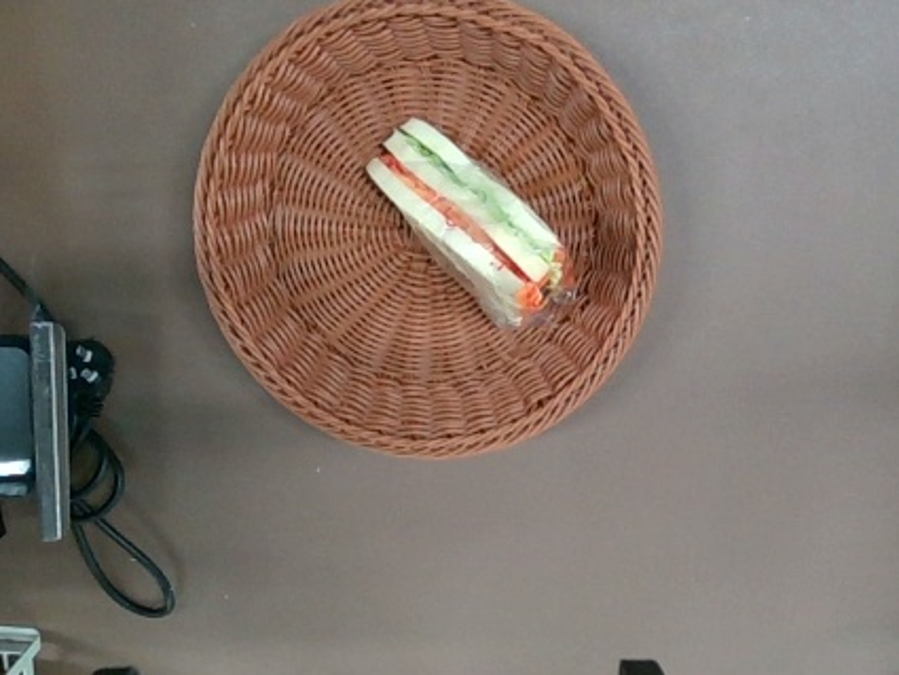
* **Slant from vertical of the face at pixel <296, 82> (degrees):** 31
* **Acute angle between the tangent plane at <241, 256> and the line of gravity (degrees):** 31
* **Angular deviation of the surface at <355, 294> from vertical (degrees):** 89
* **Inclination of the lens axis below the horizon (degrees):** 75
